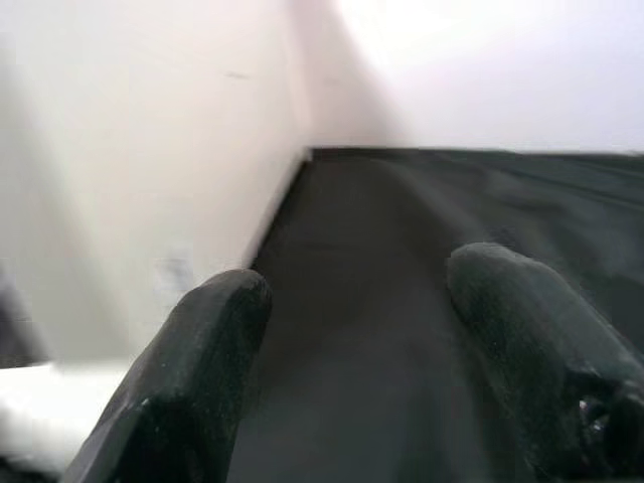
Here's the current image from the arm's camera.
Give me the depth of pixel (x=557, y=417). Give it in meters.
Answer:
0.061 m
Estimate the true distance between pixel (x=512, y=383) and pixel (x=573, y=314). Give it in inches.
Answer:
0.6 in
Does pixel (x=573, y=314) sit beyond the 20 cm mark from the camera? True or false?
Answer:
false
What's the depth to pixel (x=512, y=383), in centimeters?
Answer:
7.0 cm
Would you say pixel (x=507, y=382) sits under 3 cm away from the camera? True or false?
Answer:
false
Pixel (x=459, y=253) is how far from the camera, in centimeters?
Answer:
9.5 cm
